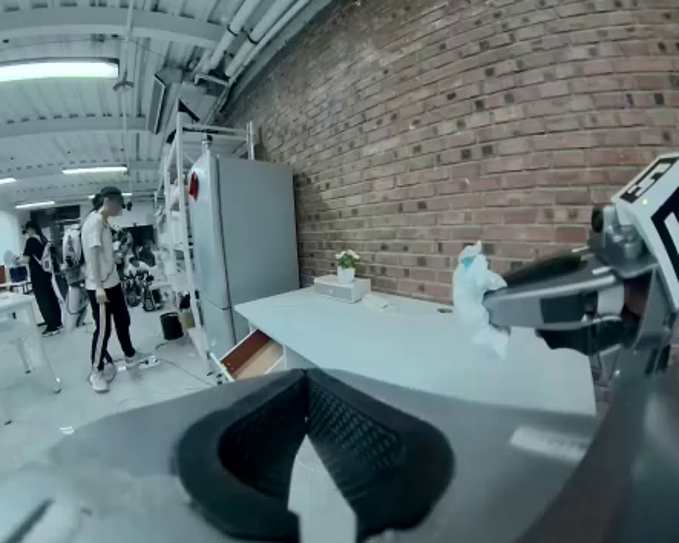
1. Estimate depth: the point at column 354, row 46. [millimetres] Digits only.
904
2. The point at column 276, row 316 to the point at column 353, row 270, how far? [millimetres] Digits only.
397
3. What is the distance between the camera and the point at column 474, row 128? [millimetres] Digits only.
712
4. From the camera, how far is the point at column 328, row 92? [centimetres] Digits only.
109.0
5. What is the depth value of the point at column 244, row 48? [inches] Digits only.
45.1
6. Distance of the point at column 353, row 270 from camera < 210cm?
Yes.
